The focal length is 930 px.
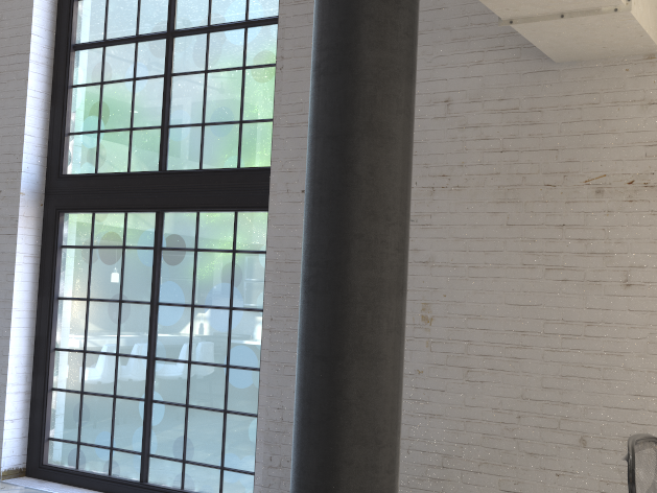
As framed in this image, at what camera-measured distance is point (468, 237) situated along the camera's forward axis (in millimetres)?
5546

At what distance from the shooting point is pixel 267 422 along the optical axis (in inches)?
243

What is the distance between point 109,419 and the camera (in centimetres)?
732

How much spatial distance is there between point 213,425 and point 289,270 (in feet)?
4.72

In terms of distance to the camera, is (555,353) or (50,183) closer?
(555,353)

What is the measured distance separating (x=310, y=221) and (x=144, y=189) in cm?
308

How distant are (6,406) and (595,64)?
5.24 m

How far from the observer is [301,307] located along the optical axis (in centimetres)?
450

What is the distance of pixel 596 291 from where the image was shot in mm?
5136

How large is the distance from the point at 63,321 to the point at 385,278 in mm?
4134

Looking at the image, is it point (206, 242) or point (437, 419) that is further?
point (206, 242)

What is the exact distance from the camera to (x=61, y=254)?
7.71 meters

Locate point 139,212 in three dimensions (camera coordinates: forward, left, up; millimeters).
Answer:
(7305, 1495, 268)

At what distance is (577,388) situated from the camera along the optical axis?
5.15 meters

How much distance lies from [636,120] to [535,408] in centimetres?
170

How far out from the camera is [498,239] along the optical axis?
5.45 m

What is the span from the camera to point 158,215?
717 cm

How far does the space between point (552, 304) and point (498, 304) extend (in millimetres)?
316

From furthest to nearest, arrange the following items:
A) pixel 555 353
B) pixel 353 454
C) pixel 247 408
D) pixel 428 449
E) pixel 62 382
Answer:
pixel 62 382
pixel 247 408
pixel 428 449
pixel 555 353
pixel 353 454

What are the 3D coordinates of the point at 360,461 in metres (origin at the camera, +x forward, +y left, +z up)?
(4.29, -0.15, -0.99)

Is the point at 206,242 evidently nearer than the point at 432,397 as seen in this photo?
No

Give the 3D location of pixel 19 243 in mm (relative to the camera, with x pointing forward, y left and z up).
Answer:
(7566, 2536, 21)

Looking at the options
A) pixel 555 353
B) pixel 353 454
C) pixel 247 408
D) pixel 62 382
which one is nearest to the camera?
pixel 353 454
